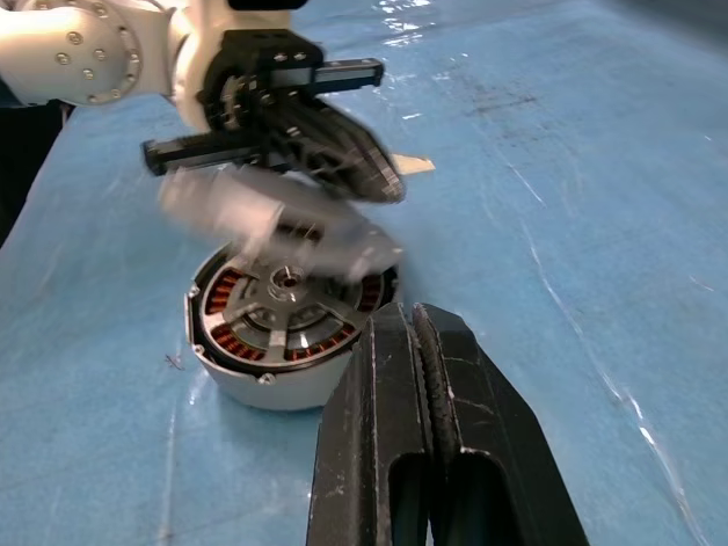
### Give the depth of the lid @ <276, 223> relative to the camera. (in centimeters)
16.1 centimeters.

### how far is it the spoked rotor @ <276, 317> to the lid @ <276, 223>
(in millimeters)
42 millimeters.

